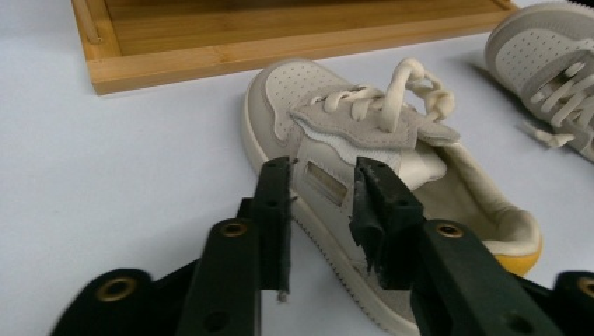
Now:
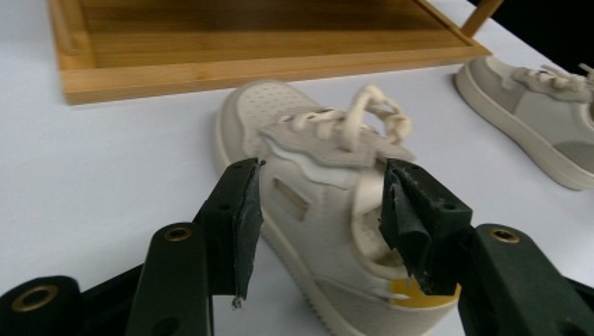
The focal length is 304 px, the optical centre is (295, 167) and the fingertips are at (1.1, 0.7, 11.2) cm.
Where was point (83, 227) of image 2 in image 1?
[121, 216]
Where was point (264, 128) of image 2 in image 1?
[294, 110]
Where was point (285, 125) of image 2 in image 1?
[317, 106]
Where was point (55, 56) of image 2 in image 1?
[81, 46]
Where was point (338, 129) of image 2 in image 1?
[375, 108]
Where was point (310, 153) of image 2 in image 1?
[346, 134]
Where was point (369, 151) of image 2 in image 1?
[409, 131]
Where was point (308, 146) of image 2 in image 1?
[344, 127]
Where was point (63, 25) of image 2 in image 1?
[86, 14]
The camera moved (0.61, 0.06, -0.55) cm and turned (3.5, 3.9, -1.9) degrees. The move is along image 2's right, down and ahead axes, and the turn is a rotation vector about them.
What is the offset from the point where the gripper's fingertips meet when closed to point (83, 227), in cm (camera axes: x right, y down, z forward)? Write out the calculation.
Same point in image 1: (121, 216)
Lens distortion: small
With the camera's turn undone = (121, 216) rotated by (-3.5, -3.9, 1.9) degrees = (88, 231)
Disparity in x = 88 - 83 = 5 px, too small to triangulate
Depth by eye ~ 13.9 cm
Right of the camera = (x - centre x) * depth / focal length = (83 - 295) * 13.9 / 304 = -9.7 cm
Down from the camera = (y - centre y) * depth / focal length = (227 - 167) * 13.9 / 304 = 2.7 cm
From the fingertips = (right, down, depth) - fingertips = (-9.7, 2.7, 13.9) - (1.1, 0.7, 11.2) = (-10.8, 2.0, 2.7) cm
Is that point where the fingertips would close? no
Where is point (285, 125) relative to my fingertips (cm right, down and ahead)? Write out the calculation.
Same point in image 1: (317, 106)
Lens distortion: small
With the camera's turn undone = (317, 106) rotated by (-3.5, -3.9, 1.9) degrees = (298, 126)
Disparity in x = 298 - 285 = 13 px
Pixels from centre = 298 - 295 = 3 px
Depth = (focal length * move right - pixels from centre * move ahead) / disparity = (304 * 0.61 - 3 * (-0.55)) / 13 = (185.44 - (-1.65)) / 13 = 187.09 / 13 = 14.4 cm
Right of the camera = (x - centre x) * depth / focal length = (285 - 295) * 14.4 / 304 = -0.5 cm
Down from the camera = (y - centre y) * depth / focal length = (125 - 167) * 14.4 / 304 = -2.0 cm
From the fingertips = (right, down, depth) - fingertips = (-0.5, -2.0, 14.4) - (1.1, 0.7, 11.2) = (-1.6, -2.7, 3.2) cm
Is that point where the fingertips would close? no
